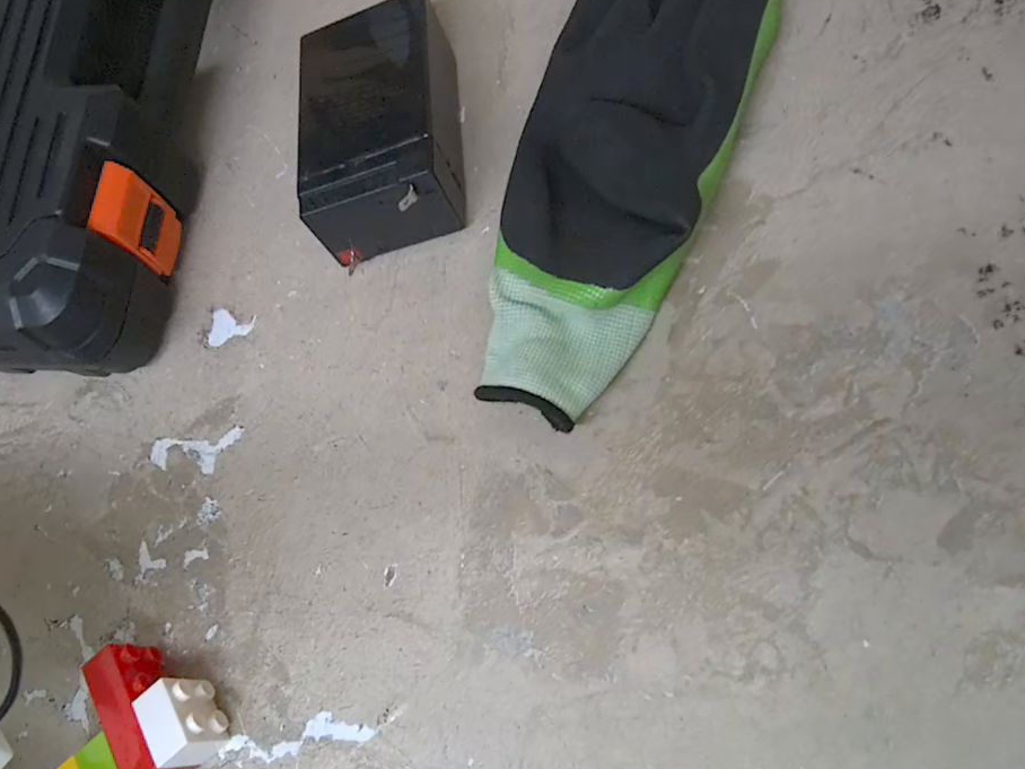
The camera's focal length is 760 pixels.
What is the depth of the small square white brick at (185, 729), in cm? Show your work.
True size ≈ 4.0 cm
Edges: (165, 679), (200, 764)
Size in pixels = √((200 − 165)² + (764 − 679)²) = 92 px
Depth = focal length × true size / size in pixels = 760 × 4.0 / 92 = 33.0 cm
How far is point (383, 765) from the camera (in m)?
0.334
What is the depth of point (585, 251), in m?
0.324
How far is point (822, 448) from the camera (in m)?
0.294
